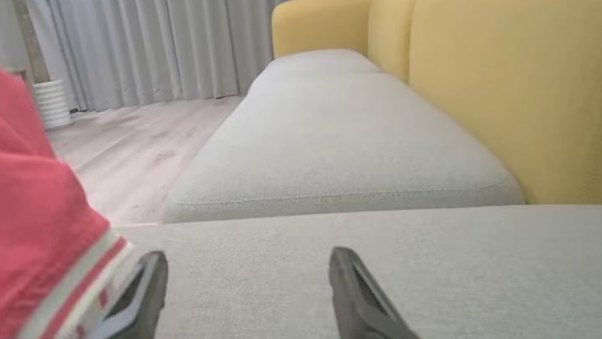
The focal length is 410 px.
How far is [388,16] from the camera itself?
76.84 inches

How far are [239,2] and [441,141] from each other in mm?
3247

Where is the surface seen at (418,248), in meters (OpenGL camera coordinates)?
(0.100, -0.068, -0.360)

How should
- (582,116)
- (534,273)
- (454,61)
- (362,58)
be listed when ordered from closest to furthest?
(534,273) < (582,116) < (454,61) < (362,58)

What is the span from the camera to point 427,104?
100.8 centimetres

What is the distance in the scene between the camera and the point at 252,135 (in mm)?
836

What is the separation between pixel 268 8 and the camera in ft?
11.81

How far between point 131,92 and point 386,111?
3432 millimetres

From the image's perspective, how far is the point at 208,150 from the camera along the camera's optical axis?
0.81 metres

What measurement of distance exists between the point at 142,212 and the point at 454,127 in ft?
3.50

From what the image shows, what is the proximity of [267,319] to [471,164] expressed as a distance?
1.586 feet

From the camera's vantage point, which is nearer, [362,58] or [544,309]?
[544,309]

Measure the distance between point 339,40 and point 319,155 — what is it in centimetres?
223.9

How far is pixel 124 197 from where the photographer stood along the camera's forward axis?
5.190ft

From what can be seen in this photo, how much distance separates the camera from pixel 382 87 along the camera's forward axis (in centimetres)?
122.6

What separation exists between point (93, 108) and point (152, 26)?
3.179 ft

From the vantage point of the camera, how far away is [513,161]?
70.3 centimetres

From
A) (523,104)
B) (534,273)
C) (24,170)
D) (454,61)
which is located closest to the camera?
(24,170)

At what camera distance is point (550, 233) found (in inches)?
15.05

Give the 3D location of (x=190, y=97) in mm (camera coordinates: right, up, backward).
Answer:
(-1029, 671, -3822)

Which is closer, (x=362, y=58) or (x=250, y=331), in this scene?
(x=250, y=331)

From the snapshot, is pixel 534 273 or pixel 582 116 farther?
pixel 582 116

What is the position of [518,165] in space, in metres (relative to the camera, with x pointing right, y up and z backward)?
(0.334, 0.002, -0.686)
